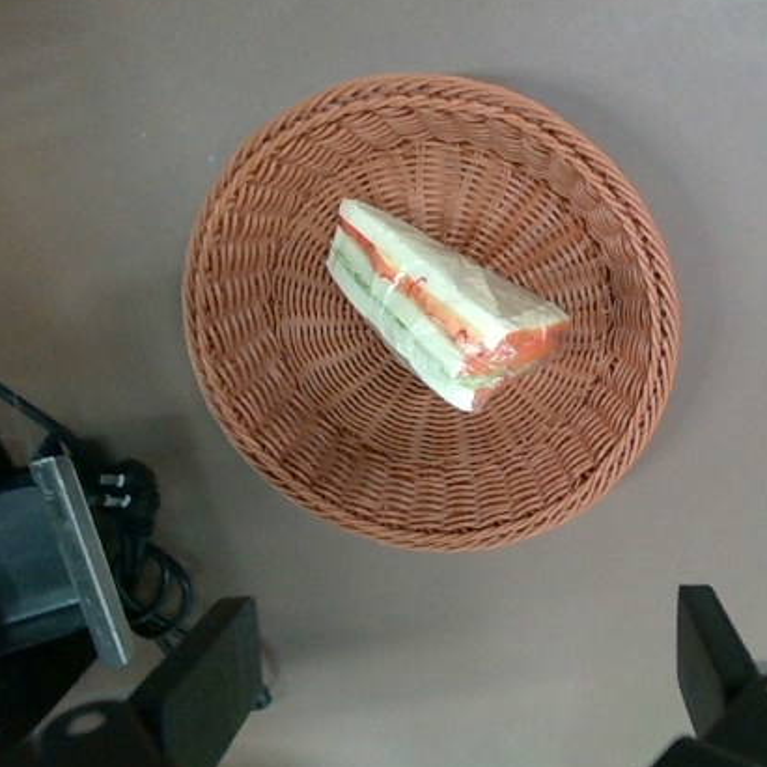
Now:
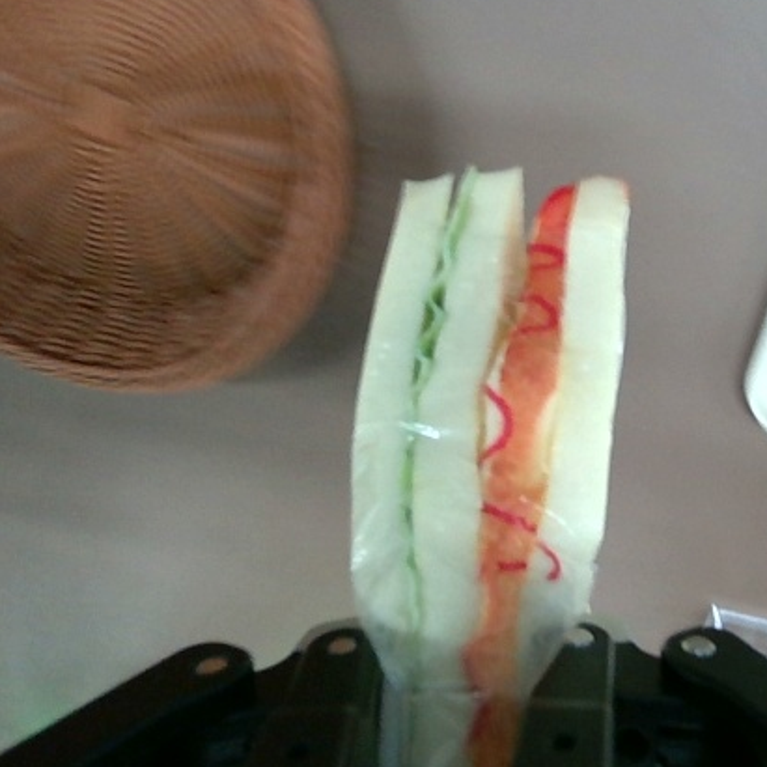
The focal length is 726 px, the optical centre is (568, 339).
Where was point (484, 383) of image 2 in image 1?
out of view
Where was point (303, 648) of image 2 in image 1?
on the gripper
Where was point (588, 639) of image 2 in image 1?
on the gripper
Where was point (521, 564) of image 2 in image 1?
out of view
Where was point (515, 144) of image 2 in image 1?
out of view
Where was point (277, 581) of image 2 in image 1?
[669, 659]
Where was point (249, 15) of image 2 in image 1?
[536, 184]
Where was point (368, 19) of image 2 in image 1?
[625, 147]
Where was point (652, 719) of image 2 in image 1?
on the gripper
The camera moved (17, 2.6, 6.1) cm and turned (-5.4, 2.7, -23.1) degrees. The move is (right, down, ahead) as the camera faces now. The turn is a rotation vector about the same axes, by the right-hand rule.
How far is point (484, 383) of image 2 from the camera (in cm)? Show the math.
Match in image 1: out of view, so can't triangulate
Depth ≈ 11.7 cm
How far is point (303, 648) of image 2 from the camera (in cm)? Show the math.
Match in image 1: it moves with the camera, so can't triangulate
Depth ≈ 10.6 cm
